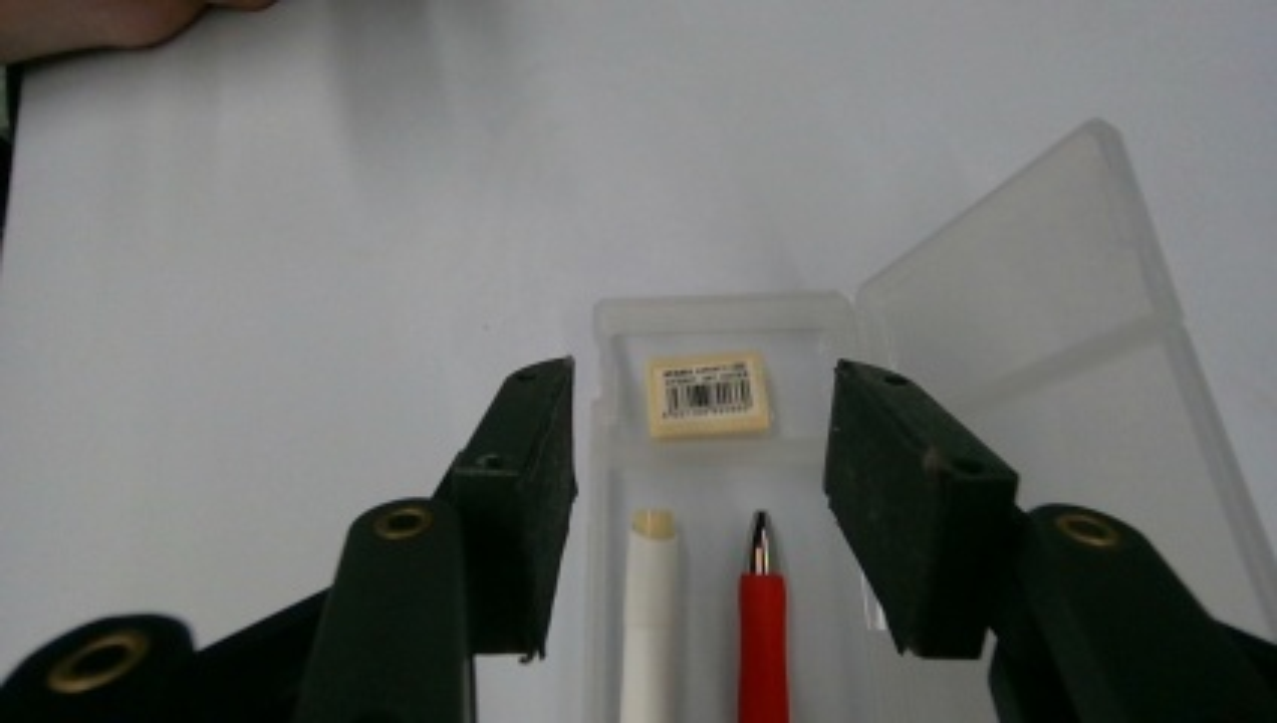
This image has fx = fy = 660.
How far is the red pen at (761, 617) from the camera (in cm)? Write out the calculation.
True span ≈ 1.1 cm
Opposite edges: (739, 617), (787, 617)
Apparent span = 787 − 739 = 48 px
Depth = focal length × true span / apparent span = 660 × 1.1 / 48 = 15.1 cm
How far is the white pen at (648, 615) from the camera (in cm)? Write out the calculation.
True span ≈ 1.4 cm
Opposite edges: (623, 615), (678, 617)
Apparent span = √((678 − 623)² + (617 − 615)²) = 55 px
Depth = focal length × true span / apparent span = 660 × 1.4 / 55 = 16.8 cm
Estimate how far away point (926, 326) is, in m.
0.189
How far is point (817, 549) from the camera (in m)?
0.173
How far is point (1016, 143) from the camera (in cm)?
21.9
